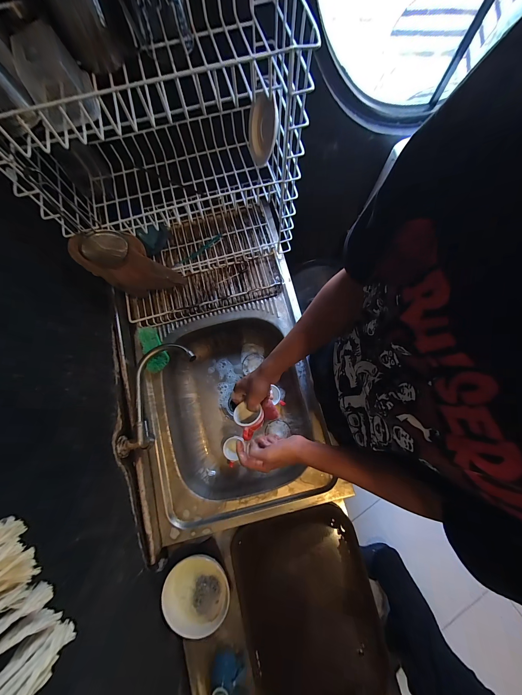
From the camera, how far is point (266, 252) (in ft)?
2.460

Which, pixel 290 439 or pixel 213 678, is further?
pixel 213 678

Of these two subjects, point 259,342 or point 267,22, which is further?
point 259,342

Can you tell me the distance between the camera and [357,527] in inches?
52.67

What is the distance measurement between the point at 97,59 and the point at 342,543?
105.2cm

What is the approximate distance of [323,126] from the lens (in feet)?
2.162

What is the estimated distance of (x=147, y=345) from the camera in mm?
681

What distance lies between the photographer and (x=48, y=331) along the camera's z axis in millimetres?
466

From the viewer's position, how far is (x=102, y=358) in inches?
23.25

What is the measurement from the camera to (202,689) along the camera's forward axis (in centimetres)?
58.7

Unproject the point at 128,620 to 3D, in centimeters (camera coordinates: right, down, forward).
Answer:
(-30.9, 63.8, 59.5)

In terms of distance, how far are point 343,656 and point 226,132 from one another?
4.075 ft

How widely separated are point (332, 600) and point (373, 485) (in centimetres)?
53.8

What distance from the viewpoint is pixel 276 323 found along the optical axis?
725 millimetres

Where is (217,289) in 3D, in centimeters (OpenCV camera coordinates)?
(-12.8, -17.3, 75.3)

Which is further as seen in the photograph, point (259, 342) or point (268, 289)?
point (259, 342)

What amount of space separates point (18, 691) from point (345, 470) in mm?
429

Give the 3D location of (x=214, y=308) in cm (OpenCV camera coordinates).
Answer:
(-13.3, -11.3, 73.3)

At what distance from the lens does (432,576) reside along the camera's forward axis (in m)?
1.282

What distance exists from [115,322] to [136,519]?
0.466 metres

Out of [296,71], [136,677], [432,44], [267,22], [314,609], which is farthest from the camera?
[432,44]

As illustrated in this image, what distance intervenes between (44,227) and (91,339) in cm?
22.9

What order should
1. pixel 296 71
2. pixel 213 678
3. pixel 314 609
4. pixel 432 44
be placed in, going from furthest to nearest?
pixel 432 44, pixel 314 609, pixel 213 678, pixel 296 71
